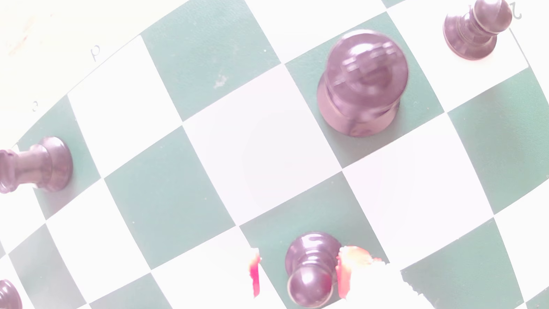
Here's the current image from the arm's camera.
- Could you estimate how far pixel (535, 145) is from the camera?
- ~12.0 cm
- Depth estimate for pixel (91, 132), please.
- ~14.3 cm
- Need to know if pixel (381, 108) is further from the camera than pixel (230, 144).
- no
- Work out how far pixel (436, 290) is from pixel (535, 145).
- ~5.9 cm
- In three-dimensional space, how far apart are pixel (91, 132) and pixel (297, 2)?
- ~8.5 cm
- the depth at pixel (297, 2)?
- ~13.0 cm
